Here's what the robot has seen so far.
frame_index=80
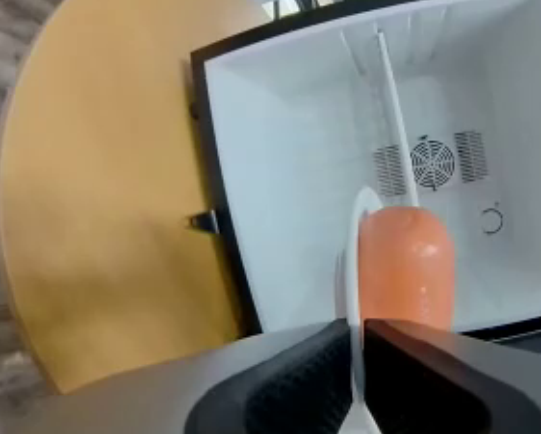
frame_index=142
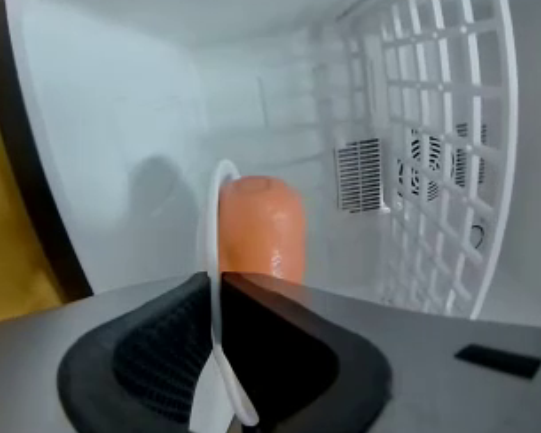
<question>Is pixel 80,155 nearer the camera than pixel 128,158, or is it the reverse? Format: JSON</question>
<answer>{"value": "pixel 80,155"}</answer>
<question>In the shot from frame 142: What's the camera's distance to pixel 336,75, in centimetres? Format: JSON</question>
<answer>{"value_cm": 25.7}</answer>
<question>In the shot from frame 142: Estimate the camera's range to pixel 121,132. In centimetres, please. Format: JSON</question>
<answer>{"value_cm": 12.0}</answer>
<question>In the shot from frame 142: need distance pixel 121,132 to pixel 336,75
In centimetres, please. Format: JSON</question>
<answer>{"value_cm": 22.8}</answer>
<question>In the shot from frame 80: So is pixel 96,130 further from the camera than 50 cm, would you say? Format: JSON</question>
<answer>{"value": false}</answer>
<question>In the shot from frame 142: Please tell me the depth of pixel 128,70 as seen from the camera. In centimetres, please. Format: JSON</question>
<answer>{"value_cm": 12.0}</answer>
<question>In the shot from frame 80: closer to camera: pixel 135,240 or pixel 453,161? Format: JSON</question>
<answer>{"value": "pixel 135,240"}</answer>
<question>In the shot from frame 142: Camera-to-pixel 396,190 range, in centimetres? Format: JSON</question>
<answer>{"value_cm": 32.1}</answer>
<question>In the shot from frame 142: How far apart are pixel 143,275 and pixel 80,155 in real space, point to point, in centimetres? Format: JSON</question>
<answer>{"value_cm": 7.4}</answer>
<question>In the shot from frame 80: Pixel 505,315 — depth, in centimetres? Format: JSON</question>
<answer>{"value_cm": 26.2}</answer>
